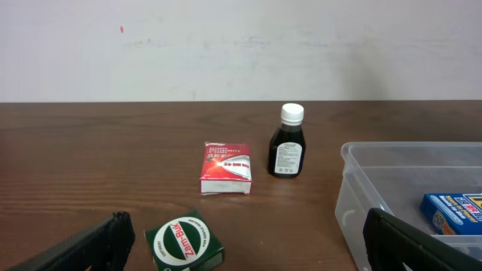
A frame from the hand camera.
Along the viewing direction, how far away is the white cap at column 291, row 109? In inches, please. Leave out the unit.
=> 12.9
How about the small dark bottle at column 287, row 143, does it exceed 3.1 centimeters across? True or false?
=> true
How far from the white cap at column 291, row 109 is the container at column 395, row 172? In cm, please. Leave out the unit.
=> 14.6
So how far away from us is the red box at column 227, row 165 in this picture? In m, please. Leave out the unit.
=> 0.344
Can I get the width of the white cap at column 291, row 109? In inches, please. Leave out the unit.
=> 1.1
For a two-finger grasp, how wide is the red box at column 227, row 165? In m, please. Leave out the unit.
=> 0.066
